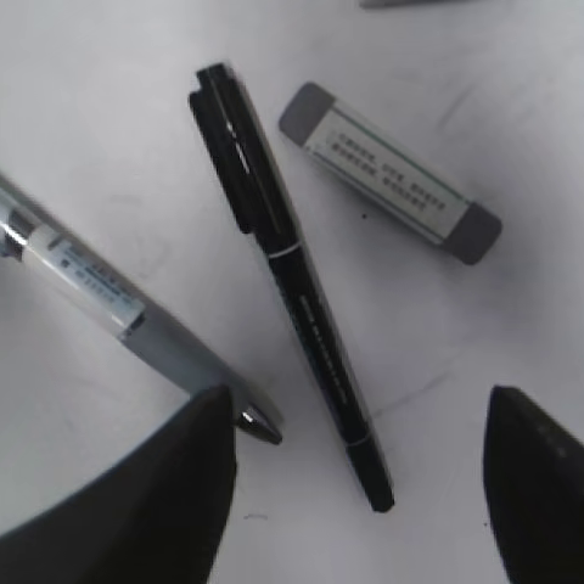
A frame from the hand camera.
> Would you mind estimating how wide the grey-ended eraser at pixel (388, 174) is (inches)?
0.6 in
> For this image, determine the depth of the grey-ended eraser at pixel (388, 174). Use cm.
15.7 cm
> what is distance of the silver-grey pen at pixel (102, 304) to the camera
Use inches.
6.4 in
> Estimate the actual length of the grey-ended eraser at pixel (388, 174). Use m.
0.066 m
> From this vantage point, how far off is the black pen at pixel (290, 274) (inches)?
6.4 in
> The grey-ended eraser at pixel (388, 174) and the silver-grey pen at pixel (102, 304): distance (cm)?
8.5 cm
